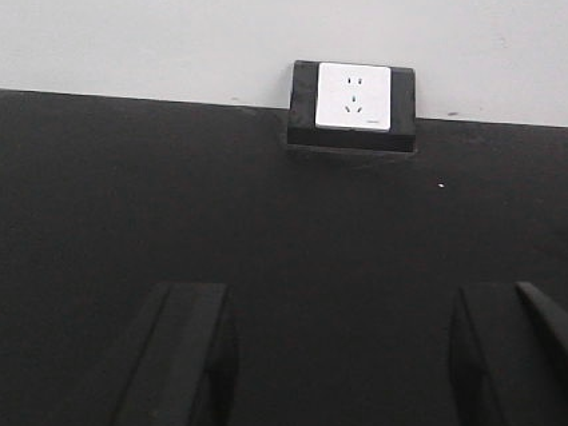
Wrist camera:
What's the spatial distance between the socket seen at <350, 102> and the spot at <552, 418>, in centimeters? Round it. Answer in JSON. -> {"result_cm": 68}
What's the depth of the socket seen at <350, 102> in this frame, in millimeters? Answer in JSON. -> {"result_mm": 748}
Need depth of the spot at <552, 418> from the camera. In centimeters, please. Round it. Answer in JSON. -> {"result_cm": 8}
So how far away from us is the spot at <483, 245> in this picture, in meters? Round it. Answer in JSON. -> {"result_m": 0.61}
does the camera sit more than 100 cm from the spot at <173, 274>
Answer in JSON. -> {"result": false}
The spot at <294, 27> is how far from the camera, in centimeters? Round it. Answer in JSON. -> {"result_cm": 76}
